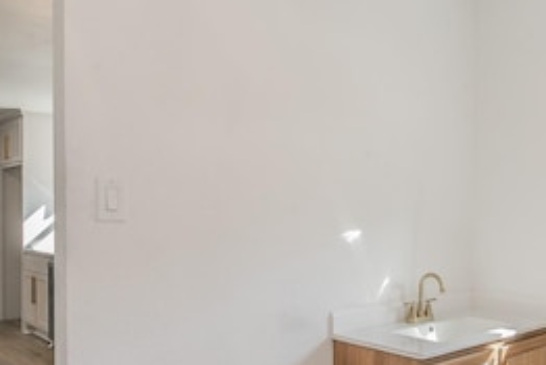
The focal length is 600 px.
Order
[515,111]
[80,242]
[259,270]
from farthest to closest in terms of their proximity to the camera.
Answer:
[515,111] > [259,270] > [80,242]

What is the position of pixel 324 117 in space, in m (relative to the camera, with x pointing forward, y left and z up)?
(2.35, -0.21, 0.24)

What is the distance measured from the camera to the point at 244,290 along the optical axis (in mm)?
2118

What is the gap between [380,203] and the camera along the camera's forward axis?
2.51m

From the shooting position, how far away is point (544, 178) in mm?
2570

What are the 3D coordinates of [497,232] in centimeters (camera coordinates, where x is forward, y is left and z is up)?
(277, -109, -24)

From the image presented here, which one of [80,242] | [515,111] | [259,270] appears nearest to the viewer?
[80,242]

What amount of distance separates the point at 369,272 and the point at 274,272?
1.59 feet

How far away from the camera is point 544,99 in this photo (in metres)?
2.59

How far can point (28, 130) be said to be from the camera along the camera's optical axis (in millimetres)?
7173

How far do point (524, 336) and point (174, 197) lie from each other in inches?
59.0

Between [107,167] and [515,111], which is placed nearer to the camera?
[107,167]

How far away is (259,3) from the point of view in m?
2.22

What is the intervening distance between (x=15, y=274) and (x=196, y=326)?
646cm

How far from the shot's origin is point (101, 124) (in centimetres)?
186

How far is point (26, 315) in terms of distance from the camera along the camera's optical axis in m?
7.14

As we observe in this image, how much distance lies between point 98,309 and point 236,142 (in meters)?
0.69

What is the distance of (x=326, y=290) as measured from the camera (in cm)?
233

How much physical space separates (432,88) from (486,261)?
0.88 metres

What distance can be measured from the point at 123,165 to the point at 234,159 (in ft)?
1.24

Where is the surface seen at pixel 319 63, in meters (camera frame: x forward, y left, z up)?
(2.36, -0.20, 0.45)
